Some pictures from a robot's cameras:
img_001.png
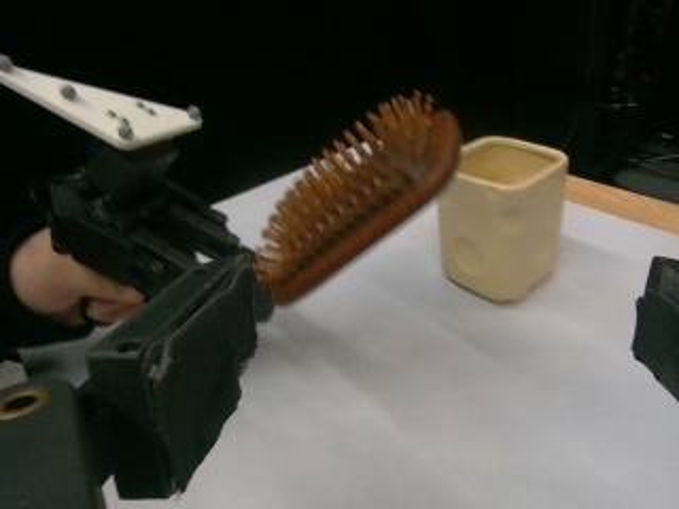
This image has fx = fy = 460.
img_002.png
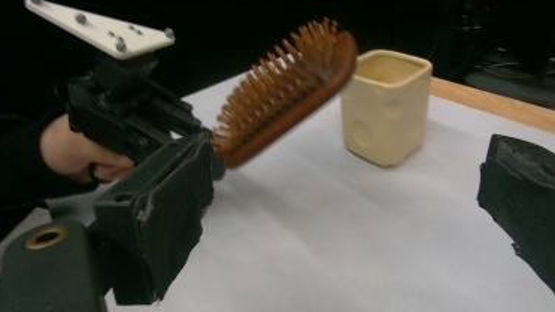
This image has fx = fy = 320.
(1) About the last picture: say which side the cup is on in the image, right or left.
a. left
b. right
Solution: b
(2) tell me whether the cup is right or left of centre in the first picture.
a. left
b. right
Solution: b
